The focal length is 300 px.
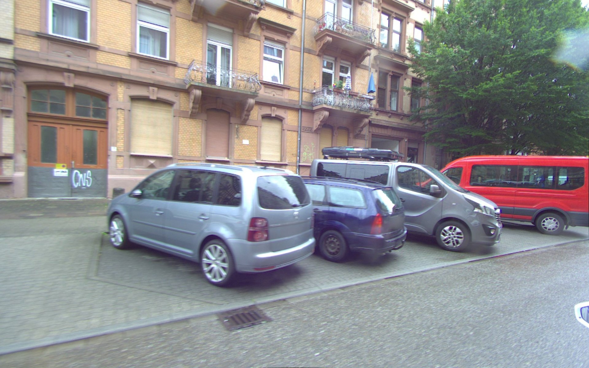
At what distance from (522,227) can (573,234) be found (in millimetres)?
1283

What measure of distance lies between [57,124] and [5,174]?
88.9 inches

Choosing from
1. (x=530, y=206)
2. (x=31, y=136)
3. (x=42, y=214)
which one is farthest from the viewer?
(x=31, y=136)

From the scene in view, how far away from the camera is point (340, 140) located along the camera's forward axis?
688 inches

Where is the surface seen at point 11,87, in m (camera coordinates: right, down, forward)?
(-9.49, -3.16, 10.05)

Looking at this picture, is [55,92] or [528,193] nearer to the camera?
[528,193]

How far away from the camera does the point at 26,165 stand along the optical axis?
1062 cm

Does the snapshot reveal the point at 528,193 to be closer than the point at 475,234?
No

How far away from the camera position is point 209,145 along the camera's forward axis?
1375cm

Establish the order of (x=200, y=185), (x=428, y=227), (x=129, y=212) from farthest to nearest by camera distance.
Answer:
(x=428, y=227)
(x=129, y=212)
(x=200, y=185)

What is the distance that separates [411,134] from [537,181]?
11313 millimetres

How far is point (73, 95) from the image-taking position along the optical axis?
36.9 feet

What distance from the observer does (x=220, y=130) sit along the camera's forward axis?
13945 mm

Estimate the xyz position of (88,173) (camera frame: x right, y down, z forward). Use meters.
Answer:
(-7.98, -0.47, 11.56)

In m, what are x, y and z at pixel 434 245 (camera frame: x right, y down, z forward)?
(3.28, 1.34, 7.16)

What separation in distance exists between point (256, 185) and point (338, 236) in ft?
7.14

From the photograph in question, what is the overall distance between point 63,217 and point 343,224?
722cm

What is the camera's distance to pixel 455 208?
267 inches

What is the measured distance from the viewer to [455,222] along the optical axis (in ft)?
22.4

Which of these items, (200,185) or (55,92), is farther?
(55,92)

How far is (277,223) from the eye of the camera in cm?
430

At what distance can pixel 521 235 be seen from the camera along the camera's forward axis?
885cm

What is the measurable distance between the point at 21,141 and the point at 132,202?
836 centimetres
